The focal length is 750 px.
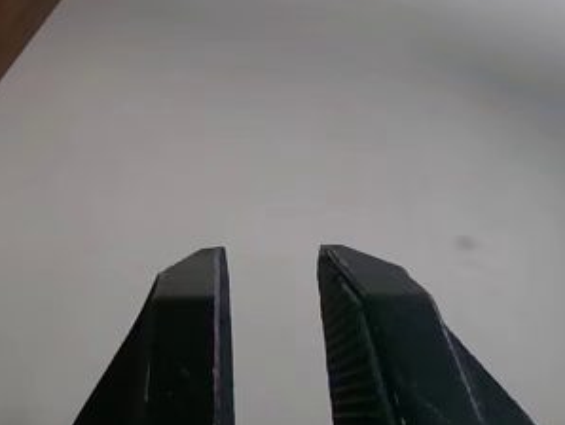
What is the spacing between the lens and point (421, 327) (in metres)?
0.07

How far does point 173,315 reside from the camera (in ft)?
0.25

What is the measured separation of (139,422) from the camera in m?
0.07

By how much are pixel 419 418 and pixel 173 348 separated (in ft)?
0.08

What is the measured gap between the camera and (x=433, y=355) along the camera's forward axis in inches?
2.84

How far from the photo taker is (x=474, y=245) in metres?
0.18

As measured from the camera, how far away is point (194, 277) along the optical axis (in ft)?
0.28

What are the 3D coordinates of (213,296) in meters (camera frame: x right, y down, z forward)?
(-0.007, 0.009, 0.079)

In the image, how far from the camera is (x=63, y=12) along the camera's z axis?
23.4cm

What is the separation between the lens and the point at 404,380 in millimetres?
69

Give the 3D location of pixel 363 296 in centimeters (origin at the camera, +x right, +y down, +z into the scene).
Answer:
(0.8, 0.9, 7.9)

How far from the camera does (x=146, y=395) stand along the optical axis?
0.07 meters

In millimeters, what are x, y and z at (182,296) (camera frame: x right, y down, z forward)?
(-11, 9, 79)
